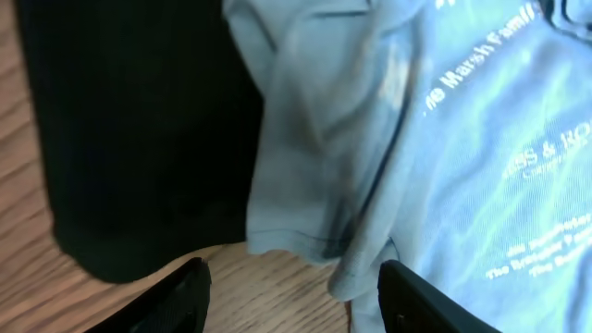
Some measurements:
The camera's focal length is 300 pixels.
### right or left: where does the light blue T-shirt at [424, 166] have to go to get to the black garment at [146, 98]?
Left

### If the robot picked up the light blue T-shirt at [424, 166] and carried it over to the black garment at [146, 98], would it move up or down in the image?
Up

